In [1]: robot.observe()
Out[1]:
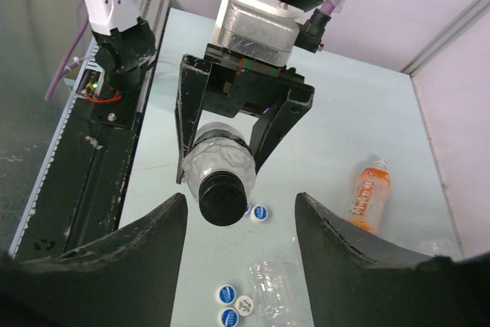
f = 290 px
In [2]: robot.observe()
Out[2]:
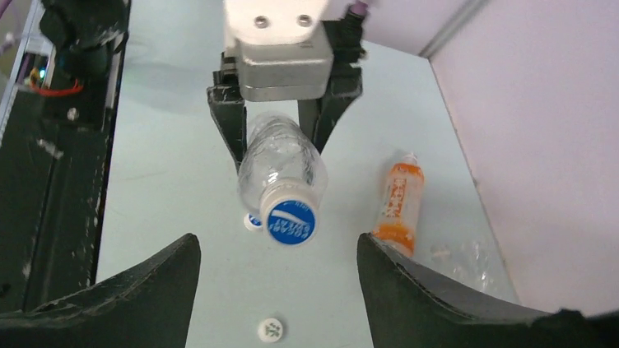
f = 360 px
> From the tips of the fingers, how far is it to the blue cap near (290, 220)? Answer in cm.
~3.1 centimeters
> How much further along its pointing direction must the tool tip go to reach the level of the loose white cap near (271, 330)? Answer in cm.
~7.4 centimeters
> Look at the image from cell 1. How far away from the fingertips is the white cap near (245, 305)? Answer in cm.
~36.7 centimeters
